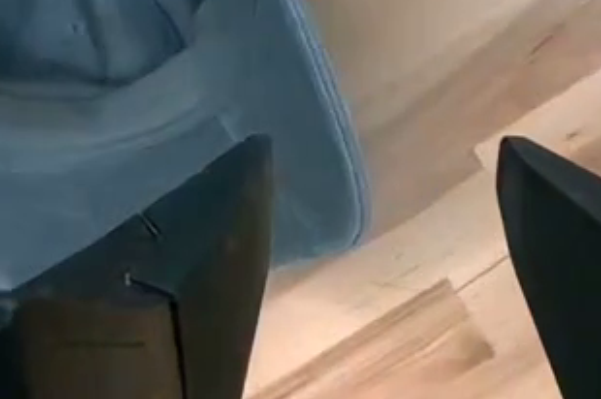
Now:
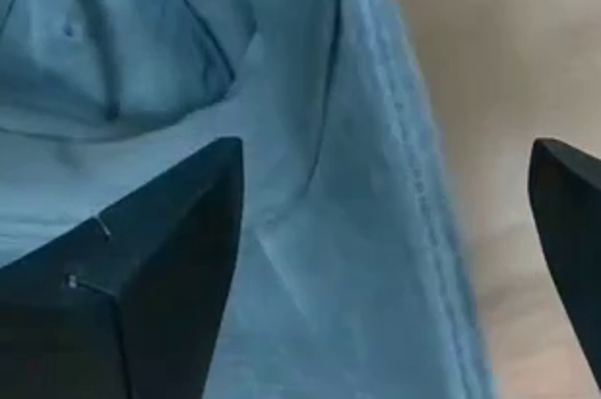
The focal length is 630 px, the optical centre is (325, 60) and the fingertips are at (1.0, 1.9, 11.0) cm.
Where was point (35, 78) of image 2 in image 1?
[45, 66]
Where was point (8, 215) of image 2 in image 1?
[49, 151]
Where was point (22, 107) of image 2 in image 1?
[45, 80]
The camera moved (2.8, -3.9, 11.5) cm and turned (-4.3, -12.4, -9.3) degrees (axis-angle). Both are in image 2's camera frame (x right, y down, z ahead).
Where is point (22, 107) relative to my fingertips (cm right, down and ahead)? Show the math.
Same point in image 1: (45, 80)
Lens distortion: small
With the camera's turn undone = (45, 80) rotated by (4.3, 12.4, 9.3) degrees = (199, 1)
Parallax in x = 199 − 22 = 177 px
Pixels from centre = 199 − 325 = -126 px
Depth = (focal length × move right − pixels from centre × move ahead) ÷ parallax = (630 × 2.8 − (-126) × 11.5) ÷ 177 = (1764 − (-1449)) ÷ 177 = 3213 ÷ 177 = 18.2 cm
Right of the camera = (x − centre x) × depth ÷ focal length = (22 − 325) × 18.2 ÷ 630 = -8.8 cm
Down from the camera = (y − centre y) × depth ÷ focal length = (107 − 60) × 18.2 ÷ 630 = 1.4 cm
From the fingertips = (right, down, depth) − fingertips = (-8.8, 1.4, 18.2) − (1.0, 1.9, 11.0) = (-9.8, -0.5, 7.2) cm
Between the fingers? no
